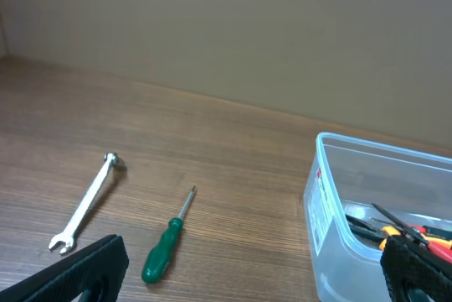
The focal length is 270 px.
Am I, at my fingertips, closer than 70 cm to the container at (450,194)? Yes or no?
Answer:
yes
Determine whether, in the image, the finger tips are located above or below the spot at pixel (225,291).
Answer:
above
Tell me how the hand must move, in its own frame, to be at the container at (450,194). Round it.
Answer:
right by 27 cm / down by 15 cm / forward by 24 cm
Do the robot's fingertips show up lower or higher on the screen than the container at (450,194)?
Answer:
lower
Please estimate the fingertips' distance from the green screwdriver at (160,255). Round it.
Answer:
19 cm
